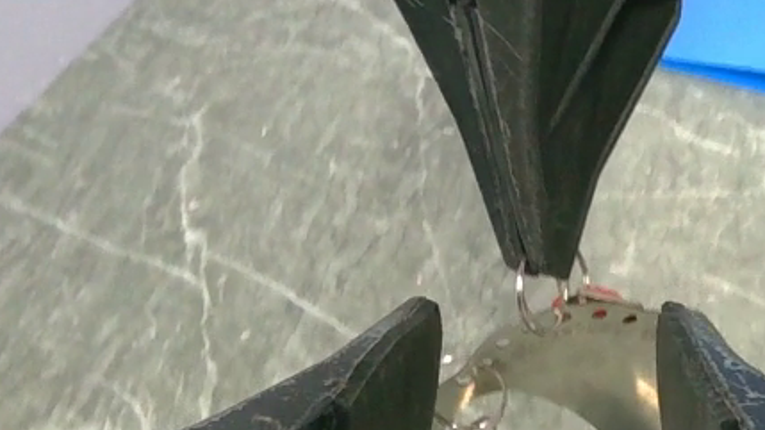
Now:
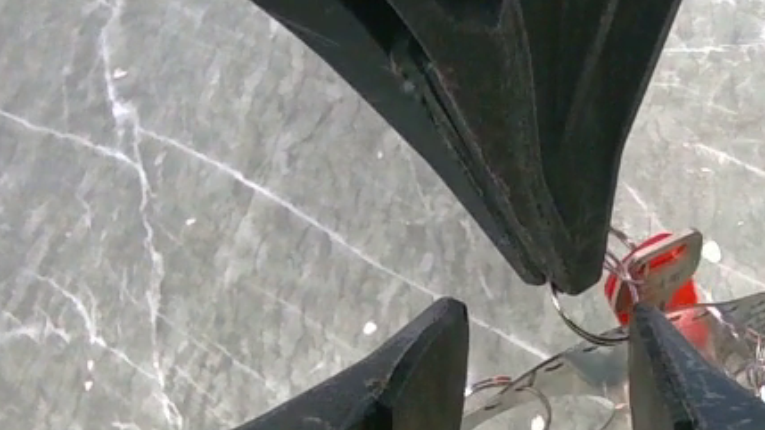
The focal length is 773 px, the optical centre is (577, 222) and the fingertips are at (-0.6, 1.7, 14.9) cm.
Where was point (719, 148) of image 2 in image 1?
[724, 280]
